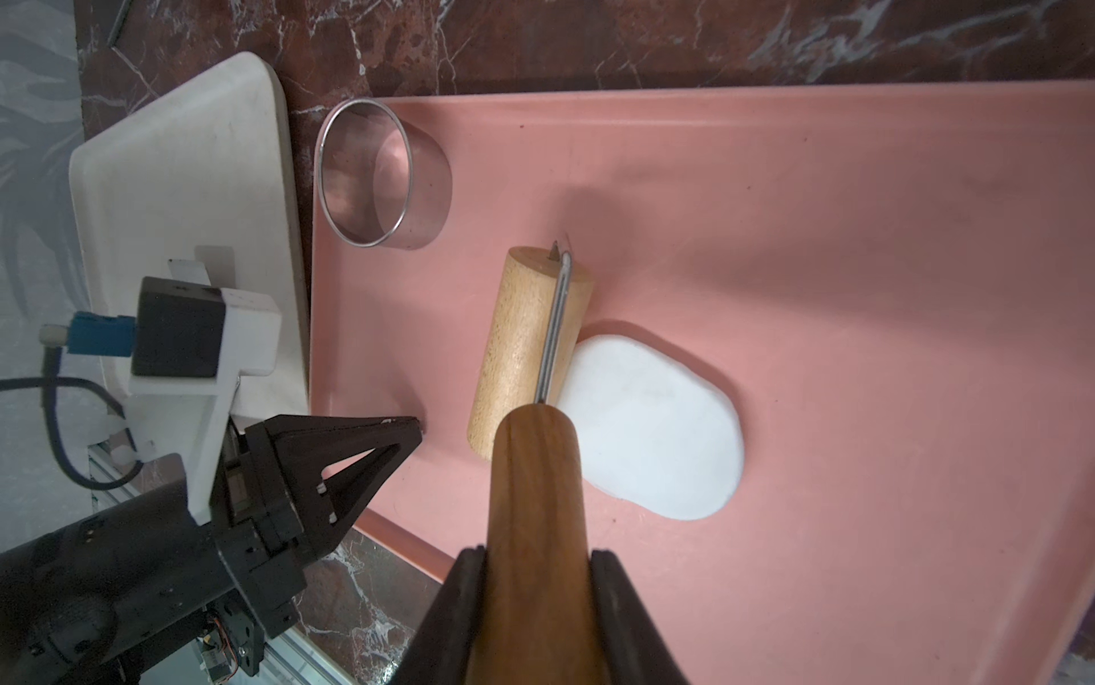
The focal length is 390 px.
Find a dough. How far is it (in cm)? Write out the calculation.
Pixel: (656, 422)
Endpoints: (617, 497), (681, 364)
Size in the image = √((681 − 617)² + (497 − 364)²) = 148 px
Real size ≈ 7.3 cm
Distance from the camera = focal length × real size / size in the image = 390 × 7.3 / 148 = 19.2 cm
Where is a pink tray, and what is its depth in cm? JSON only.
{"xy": [846, 244], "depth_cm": 14.7}
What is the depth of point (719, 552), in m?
0.183
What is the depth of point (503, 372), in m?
0.170
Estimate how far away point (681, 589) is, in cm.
19.3
